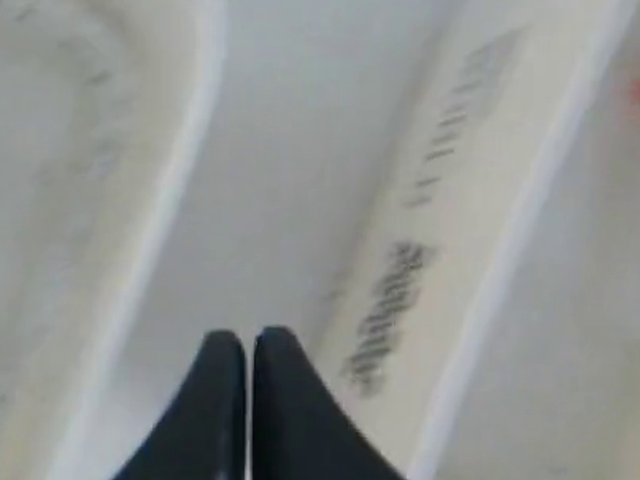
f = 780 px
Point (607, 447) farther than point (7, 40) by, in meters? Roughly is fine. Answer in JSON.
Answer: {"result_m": 0.07}
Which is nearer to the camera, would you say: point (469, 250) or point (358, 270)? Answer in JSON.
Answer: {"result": "point (469, 250)"}
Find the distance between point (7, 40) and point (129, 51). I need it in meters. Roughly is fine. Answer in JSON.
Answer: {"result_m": 0.04}
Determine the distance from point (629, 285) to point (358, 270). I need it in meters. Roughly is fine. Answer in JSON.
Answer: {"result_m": 0.12}
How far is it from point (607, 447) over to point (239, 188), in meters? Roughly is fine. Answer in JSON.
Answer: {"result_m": 0.19}
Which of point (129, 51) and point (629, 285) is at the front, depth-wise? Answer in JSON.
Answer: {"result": "point (129, 51)"}
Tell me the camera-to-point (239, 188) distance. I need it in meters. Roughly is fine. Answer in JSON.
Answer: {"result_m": 0.30}
